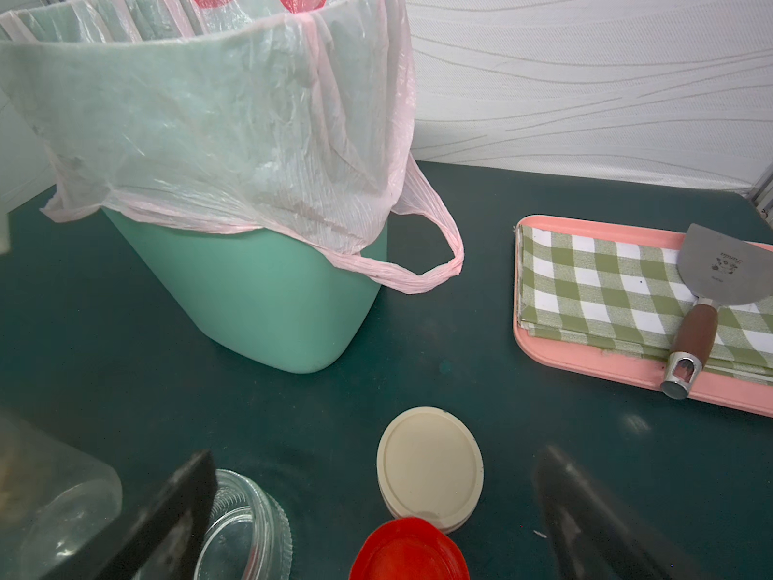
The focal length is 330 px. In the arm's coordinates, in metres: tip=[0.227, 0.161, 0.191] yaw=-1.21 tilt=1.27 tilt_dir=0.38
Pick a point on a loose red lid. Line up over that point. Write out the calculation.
Loose red lid: pixel (408, 552)
Going straight down, the gripper lands at: (391, 565)
Error right in the picture ≈ 0.011 m
Error up in the picture ≈ 0.007 m
Picture right, in the arm's axes = (cos(yaw), sin(yaw)) = (cos(-1.21), sin(-1.21)) = (0.353, -0.936)
Picture up, in the arm's axes = (-sin(yaw), cos(yaw)) = (0.936, 0.353)
Move = error right × picture right + error up × picture up = 0.011 × (0.353, -0.936) + 0.007 × (0.936, 0.353) = (0.010, -0.008) m
Target = tip + move = (0.227, 0.161) + (0.010, -0.008) = (0.237, 0.153) m
Distance to move = √(0.010² + (-0.008)²) = 0.013 m
Lined up before the move (within 0.02 m)? 0.013 < 0.02, so yes
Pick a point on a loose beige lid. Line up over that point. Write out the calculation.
Loose beige lid: pixel (429, 467)
Going straight down, the gripper lands at: (391, 565)
Error right in the picture ≈ 0.030 m
Error up in the picture ≈ 0.055 m
Picture right, in the arm's axes = (cos(yaw), sin(yaw)) = (cos(-1.21), sin(-1.21)) = (0.353, -0.936)
Picture up, in the arm's axes = (-sin(yaw), cos(yaw)) = (0.936, 0.353)
Move = error right × picture right + error up × picture up = 0.030 × (0.353, -0.936) + 0.055 × (0.936, 0.353) = (0.062, -0.009) m
Target = tip + move = (0.227, 0.161) + (0.062, -0.009) = (0.289, 0.152) m
Distance to move = √(0.062² + (-0.009)²) = 0.063 m
Lined up before the move (within 0.02 m)? 0.063 ≥ 0.02, so no
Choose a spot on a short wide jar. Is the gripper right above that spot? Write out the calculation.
Short wide jar: pixel (244, 531)
Going straight down, the gripper lands at: (391, 565)
Error right in the picture ≈ -0.108 m
Error up in the picture ≈ 0.020 m
Picture right, in the arm's axes = (cos(yaw), sin(yaw)) = (cos(-1.21), sin(-1.21)) = (0.353, -0.936)
Picture up, in the arm's axes = (-sin(yaw), cos(yaw)) = (0.936, 0.353)
Move = error right × picture right + error up × picture up = -0.108 × (0.353, -0.936) + 0.020 × (0.936, 0.353) = (-0.019, 0.108) m
Target = tip + move = (0.227, 0.161) + (-0.019, 0.108) = (0.208, 0.269) m
Distance to move = √((-0.019)² + 0.108²) = 0.110 m
Lined up (within 0.02 m)? 0.110 ≥ 0.02, so no
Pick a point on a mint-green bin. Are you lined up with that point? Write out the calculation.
Mint-green bin: pixel (258, 302)
Going straight down, the gripper lands at: (391, 565)
Error right in the picture ≈ -0.093 m
Error up in the picture ≈ 0.135 m
Picture right, in the arm's axes = (cos(yaw), sin(yaw)) = (cos(-1.21), sin(-1.21)) = (0.353, -0.936)
Picture up, in the arm's axes = (-sin(yaw), cos(yaw)) = (0.936, 0.353)
Move = error right × picture right + error up × picture up = -0.093 × (0.353, -0.936) + 0.135 × (0.936, 0.353) = (0.094, 0.135) m
Target = tip + move = (0.227, 0.161) + (0.094, 0.135) = (0.321, 0.296) m
Distance to move = √(0.094² + 0.135²) = 0.165 m
Lined up (within 0.02 m)? 0.165 ≥ 0.02, so no
